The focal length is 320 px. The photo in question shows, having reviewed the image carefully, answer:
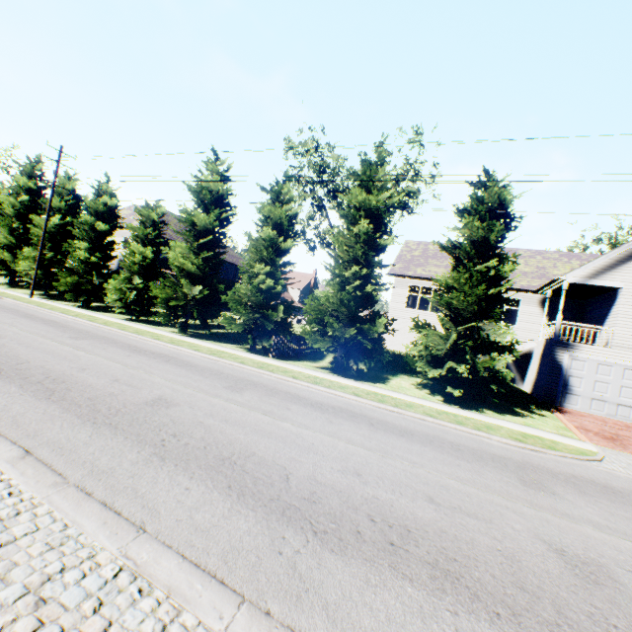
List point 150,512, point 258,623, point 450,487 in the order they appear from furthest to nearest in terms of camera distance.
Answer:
point 450,487 > point 150,512 > point 258,623

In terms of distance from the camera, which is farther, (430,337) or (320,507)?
(430,337)

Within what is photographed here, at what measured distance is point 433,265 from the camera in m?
26.1

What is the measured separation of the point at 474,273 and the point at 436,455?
8.86 meters

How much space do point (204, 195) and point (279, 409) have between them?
16806mm

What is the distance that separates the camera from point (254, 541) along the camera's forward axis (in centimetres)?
356

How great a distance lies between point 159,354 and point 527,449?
13.5 m

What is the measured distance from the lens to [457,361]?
44.7 ft

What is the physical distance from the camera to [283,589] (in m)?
3.02

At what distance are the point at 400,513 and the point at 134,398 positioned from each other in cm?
616

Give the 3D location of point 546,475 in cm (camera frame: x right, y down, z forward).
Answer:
(550, 381, 754)

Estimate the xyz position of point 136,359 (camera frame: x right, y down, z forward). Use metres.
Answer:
(-6.35, 1.56, 11.19)

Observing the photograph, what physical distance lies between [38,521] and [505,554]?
18.3ft

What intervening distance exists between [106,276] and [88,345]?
1549cm

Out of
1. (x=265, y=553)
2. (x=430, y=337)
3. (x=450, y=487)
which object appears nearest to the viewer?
(x=265, y=553)

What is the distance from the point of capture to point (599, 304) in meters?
18.5

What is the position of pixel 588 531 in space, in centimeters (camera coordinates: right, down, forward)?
(452, 358, 525)

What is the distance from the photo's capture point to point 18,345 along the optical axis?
10.1 m

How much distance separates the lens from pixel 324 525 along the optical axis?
4066 mm

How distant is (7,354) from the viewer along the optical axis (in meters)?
8.88

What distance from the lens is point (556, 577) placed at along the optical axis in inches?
156

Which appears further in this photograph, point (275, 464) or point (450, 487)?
point (450, 487)

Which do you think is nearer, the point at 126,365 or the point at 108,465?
the point at 108,465
